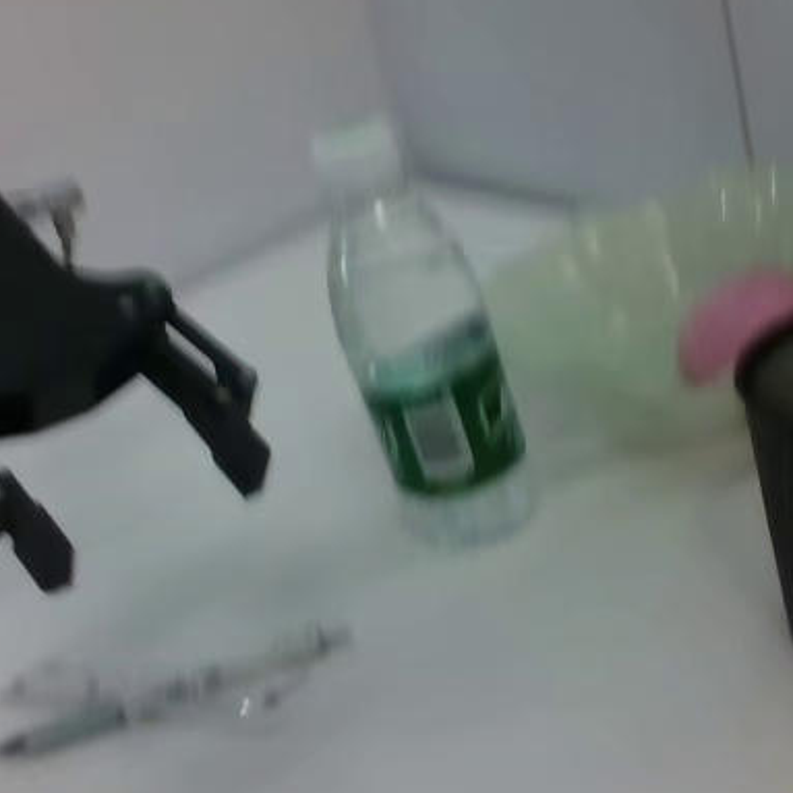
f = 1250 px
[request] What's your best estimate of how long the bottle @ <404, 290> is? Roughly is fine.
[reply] ~18 cm
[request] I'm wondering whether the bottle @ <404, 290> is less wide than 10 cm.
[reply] yes
